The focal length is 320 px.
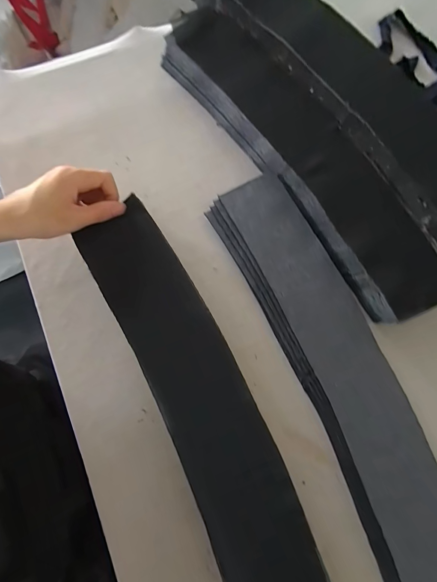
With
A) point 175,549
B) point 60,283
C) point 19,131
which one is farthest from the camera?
point 19,131

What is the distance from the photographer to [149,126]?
0.478 meters

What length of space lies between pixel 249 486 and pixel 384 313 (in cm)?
25.1

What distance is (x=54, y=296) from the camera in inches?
16.31

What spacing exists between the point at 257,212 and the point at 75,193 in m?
0.220

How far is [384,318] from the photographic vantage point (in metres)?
0.394

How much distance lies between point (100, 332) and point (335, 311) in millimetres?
294

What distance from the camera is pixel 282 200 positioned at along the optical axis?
1.399 ft

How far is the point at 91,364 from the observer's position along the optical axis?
1.274 feet

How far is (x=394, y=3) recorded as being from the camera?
54.7 centimetres

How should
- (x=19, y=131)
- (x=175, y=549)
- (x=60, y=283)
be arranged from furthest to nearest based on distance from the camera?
(x=19, y=131)
(x=60, y=283)
(x=175, y=549)

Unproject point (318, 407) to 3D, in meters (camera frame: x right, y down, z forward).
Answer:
(0.118, 0.140, 0.378)

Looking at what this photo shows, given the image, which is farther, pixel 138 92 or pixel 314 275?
pixel 138 92

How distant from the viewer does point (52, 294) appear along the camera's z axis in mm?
415

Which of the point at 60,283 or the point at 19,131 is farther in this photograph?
the point at 19,131

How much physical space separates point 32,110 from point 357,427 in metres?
0.618

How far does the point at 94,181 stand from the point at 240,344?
258mm

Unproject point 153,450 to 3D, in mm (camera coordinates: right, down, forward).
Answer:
(-81, 197, 378)

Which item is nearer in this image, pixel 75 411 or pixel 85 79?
pixel 75 411

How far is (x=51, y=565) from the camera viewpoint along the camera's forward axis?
296 mm

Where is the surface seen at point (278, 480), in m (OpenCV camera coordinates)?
(0.058, 0.186, 0.304)

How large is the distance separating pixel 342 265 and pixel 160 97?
0.367 meters

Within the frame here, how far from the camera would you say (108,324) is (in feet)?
1.314
